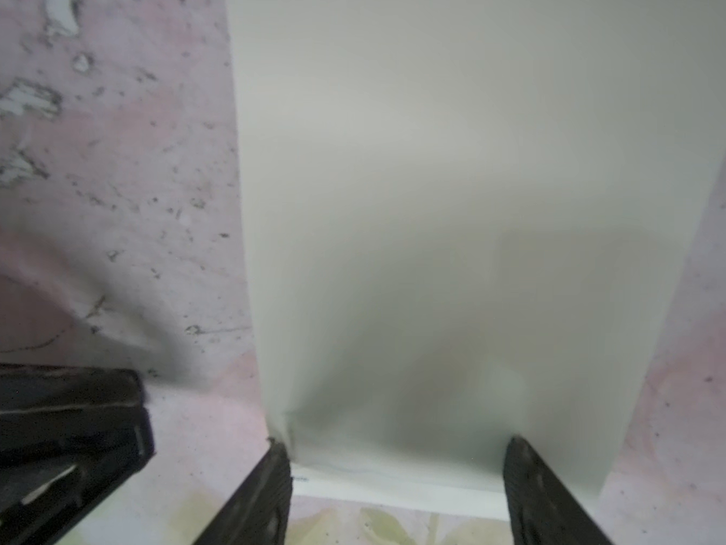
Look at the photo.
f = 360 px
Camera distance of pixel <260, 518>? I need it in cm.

Looks like 8 cm.

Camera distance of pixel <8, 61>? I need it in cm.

Looks like 9 cm.

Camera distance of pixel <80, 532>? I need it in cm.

Looks like 16 cm.

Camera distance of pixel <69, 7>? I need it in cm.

Looks like 8 cm.

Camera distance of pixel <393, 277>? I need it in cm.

Looks like 9 cm.

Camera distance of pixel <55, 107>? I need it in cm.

Looks like 9 cm.

